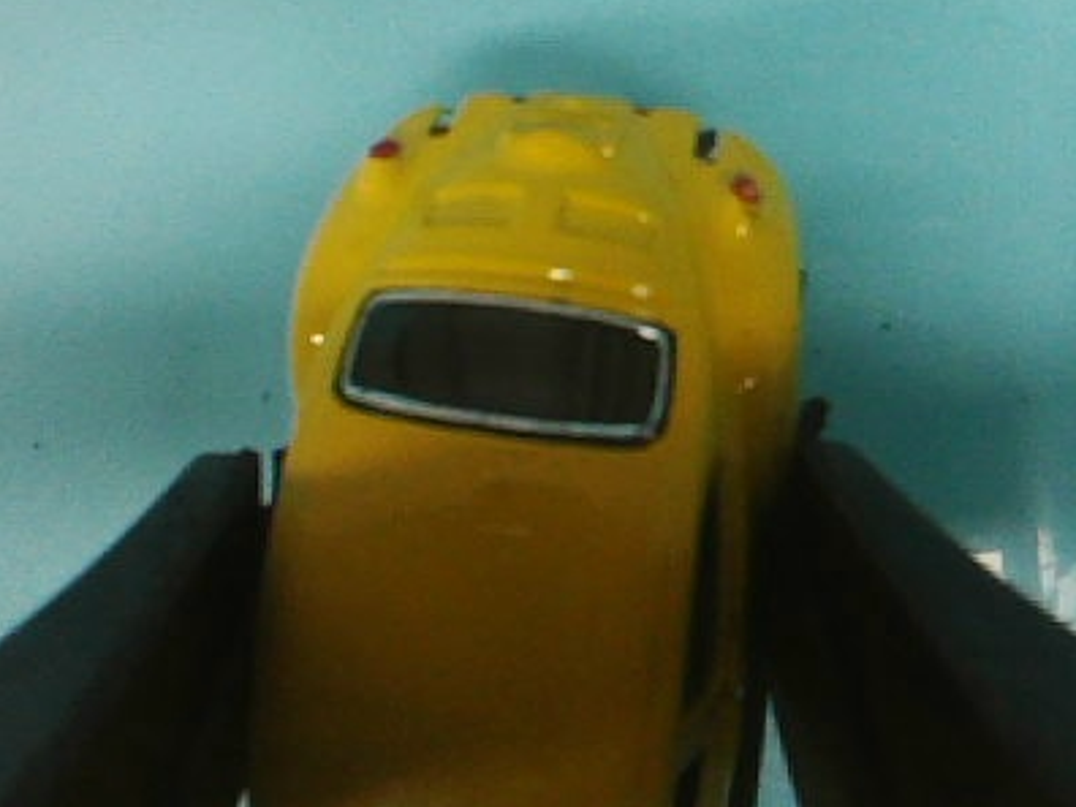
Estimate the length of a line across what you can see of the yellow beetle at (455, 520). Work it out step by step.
True span: about 3.9 cm
Opposite edges: (280, 503), (748, 549)
Span in the image = sqrt((748 - 280)^2 + (549 - 503)^2) = 470 px
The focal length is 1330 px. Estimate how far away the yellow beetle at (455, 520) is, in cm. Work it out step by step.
Distance from the camera = focal length * true span / span in the image = 1330 * 3.9 / 470 = 11.0 cm
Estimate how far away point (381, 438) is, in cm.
10.2
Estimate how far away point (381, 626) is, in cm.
9.7
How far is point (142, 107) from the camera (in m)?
0.173
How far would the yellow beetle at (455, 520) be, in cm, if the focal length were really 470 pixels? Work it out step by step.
Distance from the camera = focal length * true span / span in the image = 470 * 3.9 / 470 = 3.9 cm
